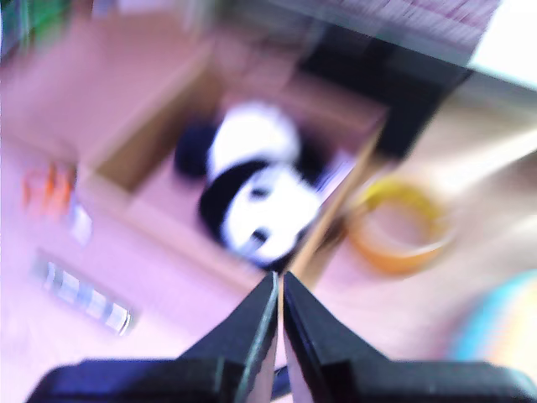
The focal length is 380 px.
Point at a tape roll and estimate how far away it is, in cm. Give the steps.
Location: (394, 258)
Opposite edges: (363, 190), (431, 258)
Size in the image = √((431 - 363)² + (258 - 190)²) = 96 px
Real size ≈ 8.5 cm
Distance = focal length · real size / size in the image = 380 · 8.5 / 96 = 33.6 cm
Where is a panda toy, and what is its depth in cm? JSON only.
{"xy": [260, 201], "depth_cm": 31.1}
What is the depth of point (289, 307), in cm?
10.5
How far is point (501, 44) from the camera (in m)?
0.33
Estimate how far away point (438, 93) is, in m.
0.39
